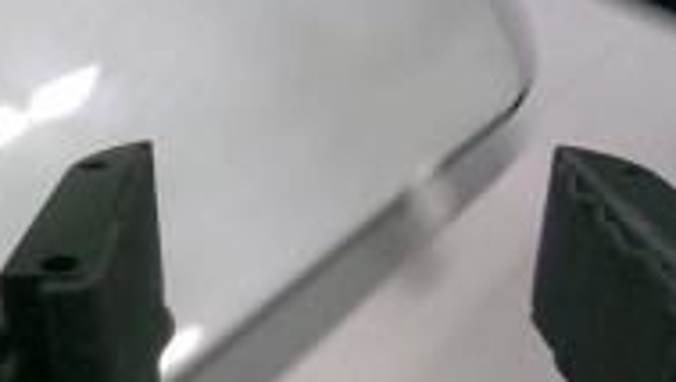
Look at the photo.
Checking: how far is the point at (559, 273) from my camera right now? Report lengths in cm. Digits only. 10.9
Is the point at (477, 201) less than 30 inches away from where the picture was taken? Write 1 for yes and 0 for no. 1
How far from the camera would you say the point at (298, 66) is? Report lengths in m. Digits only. 0.267
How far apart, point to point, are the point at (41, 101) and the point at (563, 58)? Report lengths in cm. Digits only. 33.3
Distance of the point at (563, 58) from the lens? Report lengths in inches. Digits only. 18.1
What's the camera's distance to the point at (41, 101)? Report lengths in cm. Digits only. 20.4
